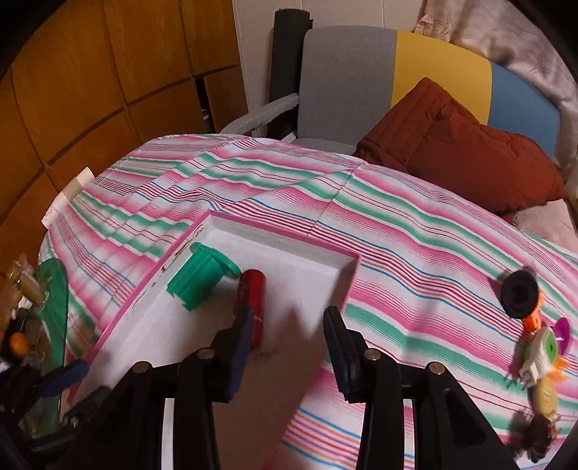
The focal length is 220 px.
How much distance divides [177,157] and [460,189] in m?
0.615

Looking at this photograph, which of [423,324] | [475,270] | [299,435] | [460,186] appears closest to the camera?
[299,435]

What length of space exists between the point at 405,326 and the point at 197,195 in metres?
0.318

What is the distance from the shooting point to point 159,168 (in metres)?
0.430

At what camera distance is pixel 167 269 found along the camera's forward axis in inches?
8.82

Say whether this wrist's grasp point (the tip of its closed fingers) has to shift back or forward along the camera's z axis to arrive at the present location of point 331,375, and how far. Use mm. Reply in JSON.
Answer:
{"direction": "forward", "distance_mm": 26}

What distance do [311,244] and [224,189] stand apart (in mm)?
186

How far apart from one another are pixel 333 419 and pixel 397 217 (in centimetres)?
23.9

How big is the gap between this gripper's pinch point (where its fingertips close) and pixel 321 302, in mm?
74

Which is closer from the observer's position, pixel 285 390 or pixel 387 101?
pixel 285 390

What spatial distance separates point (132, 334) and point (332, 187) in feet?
1.014

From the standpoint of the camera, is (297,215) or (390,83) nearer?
(297,215)

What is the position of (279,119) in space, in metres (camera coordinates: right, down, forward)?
(-0.038, -0.629, 0.918)

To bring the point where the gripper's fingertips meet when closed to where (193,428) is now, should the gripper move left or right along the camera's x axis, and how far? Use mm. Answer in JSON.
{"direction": "left", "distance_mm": 26}

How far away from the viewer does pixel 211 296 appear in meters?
0.210

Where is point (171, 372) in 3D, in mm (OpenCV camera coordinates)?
(-45, 46, 69)

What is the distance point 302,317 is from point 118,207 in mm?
401

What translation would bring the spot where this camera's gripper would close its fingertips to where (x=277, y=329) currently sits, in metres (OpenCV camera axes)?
(-0.010, 0.029, 0.054)

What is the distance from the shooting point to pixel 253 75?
100.9 cm

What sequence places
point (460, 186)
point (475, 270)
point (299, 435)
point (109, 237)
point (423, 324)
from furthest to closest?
point (460, 186) > point (109, 237) > point (475, 270) > point (423, 324) > point (299, 435)

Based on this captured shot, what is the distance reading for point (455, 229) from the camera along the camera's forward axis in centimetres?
23.9

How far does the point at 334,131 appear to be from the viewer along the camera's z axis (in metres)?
0.793

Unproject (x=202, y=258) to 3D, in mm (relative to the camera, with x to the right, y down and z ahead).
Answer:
(-81, 5, 199)

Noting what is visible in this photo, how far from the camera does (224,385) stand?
0.065 m

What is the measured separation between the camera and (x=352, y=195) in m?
0.285

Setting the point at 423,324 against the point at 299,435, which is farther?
the point at 423,324

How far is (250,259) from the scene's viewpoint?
0.769ft
